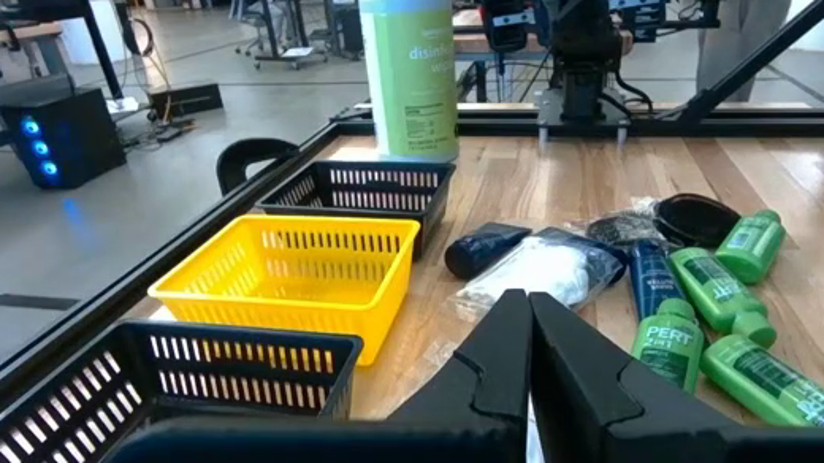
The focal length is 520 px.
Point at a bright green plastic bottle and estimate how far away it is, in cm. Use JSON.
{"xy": [748, 251], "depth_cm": 39.1}
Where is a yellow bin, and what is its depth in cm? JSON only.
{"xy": [290, 271], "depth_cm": 42.0}
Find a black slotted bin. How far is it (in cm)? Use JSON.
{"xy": [156, 371], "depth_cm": 30.8}
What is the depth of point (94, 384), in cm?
28.3
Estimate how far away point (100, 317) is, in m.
0.385
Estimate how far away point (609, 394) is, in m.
0.065
